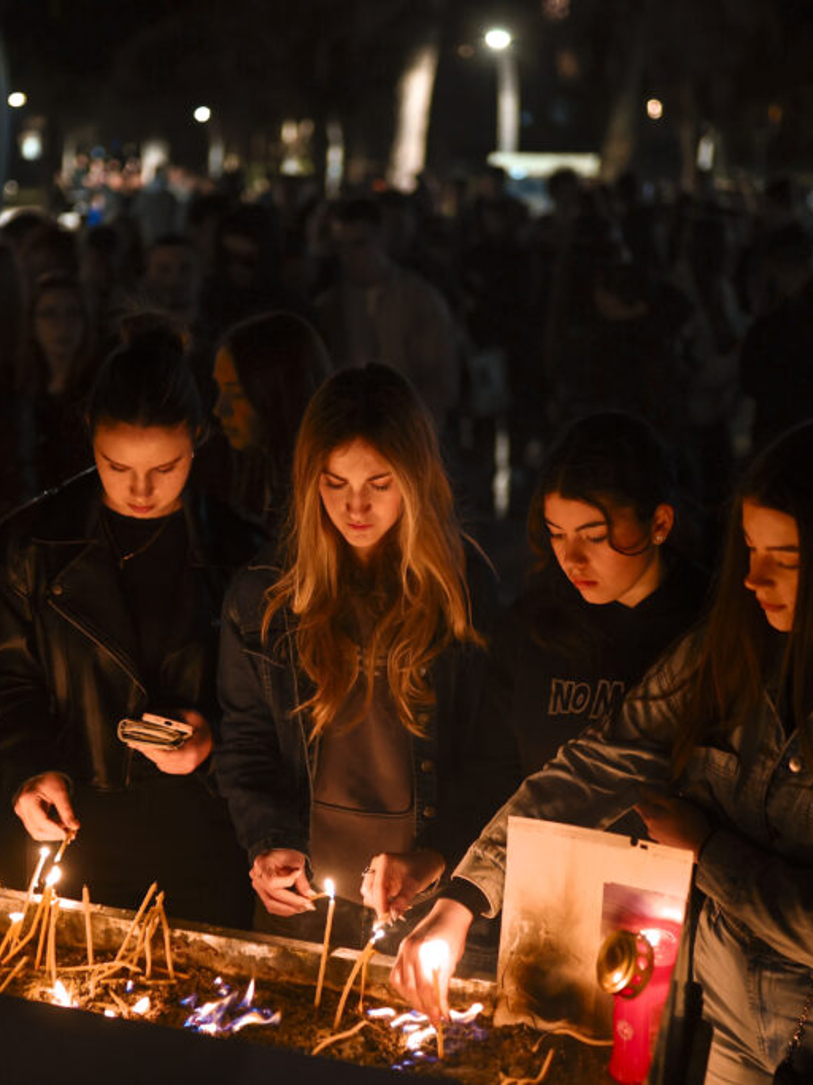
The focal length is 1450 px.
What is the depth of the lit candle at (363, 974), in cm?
246.5
